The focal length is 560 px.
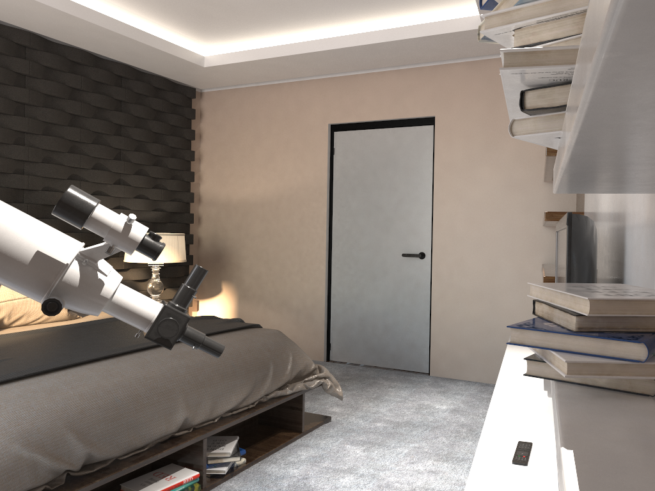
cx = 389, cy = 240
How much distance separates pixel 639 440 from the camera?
54 centimetres

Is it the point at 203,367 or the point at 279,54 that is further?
the point at 279,54

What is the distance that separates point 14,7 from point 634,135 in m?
4.21

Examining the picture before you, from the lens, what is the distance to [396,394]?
3977 mm

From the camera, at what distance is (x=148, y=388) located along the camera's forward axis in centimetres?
224

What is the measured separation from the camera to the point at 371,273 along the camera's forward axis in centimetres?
482

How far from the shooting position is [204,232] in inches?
218

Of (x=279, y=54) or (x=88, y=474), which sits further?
(x=279, y=54)

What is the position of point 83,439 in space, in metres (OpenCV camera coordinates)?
(-1.05, 0.68, 1.92)

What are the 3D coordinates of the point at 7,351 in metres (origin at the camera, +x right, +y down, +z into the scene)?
(-1.53, 0.45, 2.25)

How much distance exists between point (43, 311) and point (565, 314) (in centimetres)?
69

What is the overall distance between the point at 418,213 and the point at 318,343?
4.82ft

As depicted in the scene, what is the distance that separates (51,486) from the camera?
1875mm

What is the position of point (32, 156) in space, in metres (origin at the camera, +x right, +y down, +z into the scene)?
(-2.51, -0.58, 3.95)

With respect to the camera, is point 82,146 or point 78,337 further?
point 82,146

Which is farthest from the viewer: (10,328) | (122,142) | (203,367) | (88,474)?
(122,142)

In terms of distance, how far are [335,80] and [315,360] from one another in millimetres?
2473

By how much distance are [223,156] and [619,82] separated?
5.46 metres

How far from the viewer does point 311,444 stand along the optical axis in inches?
118

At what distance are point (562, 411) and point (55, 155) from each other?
448 centimetres

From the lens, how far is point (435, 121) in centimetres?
451

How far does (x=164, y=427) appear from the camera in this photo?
2.25 m

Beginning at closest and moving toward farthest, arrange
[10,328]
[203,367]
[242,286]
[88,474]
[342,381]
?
[88,474] → [203,367] → [10,328] → [342,381] → [242,286]
